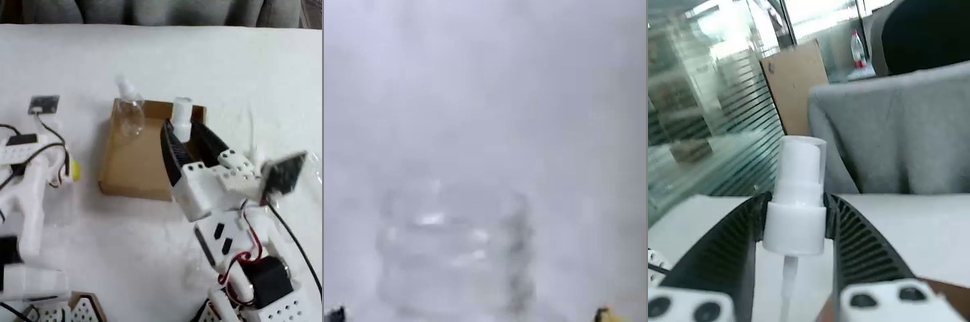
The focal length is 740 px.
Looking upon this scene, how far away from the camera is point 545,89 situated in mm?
135

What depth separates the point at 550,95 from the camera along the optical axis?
13.5 centimetres

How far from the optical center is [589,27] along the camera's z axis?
0.133 meters

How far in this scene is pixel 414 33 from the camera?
132 millimetres

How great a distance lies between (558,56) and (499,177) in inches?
0.94

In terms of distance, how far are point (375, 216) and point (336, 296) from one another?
18mm

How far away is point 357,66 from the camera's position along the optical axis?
5.22 inches

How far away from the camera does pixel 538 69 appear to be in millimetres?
134

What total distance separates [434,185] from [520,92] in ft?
0.077

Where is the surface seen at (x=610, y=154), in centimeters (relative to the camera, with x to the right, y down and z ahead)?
(2.3, -0.1, 13.8)

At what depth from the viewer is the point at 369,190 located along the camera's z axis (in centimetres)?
13.8

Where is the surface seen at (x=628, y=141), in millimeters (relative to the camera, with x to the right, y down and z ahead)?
(26, -3, 137)

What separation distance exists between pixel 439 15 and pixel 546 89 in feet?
0.076

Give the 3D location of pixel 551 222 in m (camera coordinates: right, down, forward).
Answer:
(0.013, 0.012, 0.140)

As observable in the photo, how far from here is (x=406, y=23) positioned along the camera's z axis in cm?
13.1

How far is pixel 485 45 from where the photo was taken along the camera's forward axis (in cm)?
13.3
